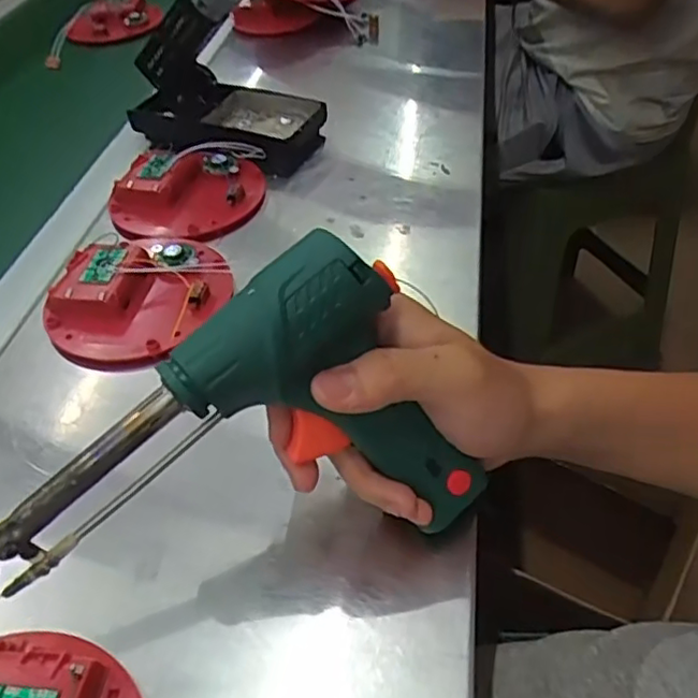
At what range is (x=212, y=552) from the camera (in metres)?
0.423

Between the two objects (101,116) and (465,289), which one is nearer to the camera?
(465,289)

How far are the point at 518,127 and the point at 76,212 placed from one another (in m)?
0.669

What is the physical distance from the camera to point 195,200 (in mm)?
524

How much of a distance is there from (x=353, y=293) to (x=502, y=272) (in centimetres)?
110.6

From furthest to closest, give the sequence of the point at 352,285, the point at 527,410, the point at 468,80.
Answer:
the point at 468,80 > the point at 527,410 > the point at 352,285

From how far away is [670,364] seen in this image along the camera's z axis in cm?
186.5

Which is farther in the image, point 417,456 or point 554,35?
point 554,35

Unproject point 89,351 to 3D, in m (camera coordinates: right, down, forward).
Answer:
(-0.161, 0.002, 0.415)

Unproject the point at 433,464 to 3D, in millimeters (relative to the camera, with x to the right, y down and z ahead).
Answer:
(37, 51, 296)

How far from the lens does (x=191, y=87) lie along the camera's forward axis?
2.040ft

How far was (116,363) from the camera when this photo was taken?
41.0 cm

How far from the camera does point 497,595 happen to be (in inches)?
26.38

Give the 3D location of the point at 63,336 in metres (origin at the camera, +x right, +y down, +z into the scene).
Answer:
(-0.182, -0.008, 0.427)

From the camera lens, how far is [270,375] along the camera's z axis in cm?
25.1

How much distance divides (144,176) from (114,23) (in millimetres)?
480

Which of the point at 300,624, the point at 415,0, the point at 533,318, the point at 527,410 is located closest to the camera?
the point at 527,410

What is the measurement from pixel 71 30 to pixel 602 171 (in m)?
0.776

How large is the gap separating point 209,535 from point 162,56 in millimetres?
429

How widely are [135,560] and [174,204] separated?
267mm

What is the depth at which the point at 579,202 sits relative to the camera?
1.108 m

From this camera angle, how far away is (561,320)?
5.179 feet

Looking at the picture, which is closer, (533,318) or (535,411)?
(535,411)
